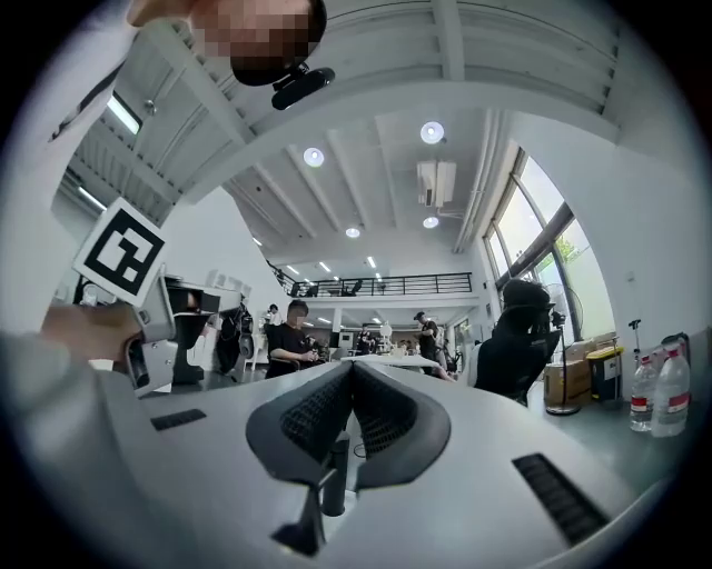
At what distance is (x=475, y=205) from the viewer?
3.881 m

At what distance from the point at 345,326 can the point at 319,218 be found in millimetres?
4701

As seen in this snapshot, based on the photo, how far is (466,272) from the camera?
5.390 m

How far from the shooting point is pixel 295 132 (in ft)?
3.527

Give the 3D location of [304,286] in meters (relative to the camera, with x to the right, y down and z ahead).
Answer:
(-2.502, 0.209, 7.812)

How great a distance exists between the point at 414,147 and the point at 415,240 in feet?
11.092

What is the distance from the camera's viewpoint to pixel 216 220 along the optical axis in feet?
8.847

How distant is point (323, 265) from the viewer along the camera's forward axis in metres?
7.486

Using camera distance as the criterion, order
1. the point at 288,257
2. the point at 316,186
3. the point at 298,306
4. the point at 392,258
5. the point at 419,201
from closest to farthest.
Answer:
the point at 298,306 < the point at 419,201 < the point at 316,186 < the point at 392,258 < the point at 288,257

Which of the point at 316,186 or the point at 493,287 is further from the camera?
the point at 316,186

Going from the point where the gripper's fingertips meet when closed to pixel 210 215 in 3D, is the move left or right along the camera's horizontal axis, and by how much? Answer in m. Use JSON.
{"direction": "left", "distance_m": 2.846}

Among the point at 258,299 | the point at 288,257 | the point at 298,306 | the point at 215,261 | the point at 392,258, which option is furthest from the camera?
the point at 288,257

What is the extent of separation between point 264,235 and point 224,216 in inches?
186.06

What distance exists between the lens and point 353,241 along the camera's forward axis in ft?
23.146

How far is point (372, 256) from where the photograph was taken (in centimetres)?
664.8

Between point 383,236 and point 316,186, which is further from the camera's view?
point 383,236

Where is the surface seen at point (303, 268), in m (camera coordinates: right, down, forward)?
(-2.562, -0.643, 7.815)

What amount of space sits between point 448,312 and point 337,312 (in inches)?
169.14

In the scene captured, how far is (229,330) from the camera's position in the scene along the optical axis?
2.388 m

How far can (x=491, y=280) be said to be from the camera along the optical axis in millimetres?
4195

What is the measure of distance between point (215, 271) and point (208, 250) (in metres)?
0.423

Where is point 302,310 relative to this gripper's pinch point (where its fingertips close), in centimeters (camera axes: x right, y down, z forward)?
(-57.0, 25.2, 160.7)

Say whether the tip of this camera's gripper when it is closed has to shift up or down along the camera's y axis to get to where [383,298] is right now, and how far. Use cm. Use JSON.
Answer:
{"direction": "down", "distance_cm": 55.6}

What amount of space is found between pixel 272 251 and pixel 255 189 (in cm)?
354.2

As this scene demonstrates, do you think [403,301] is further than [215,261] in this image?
Yes

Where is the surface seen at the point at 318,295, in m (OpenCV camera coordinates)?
(-1.703, 0.596, 7.408)

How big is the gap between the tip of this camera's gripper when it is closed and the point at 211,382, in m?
2.676
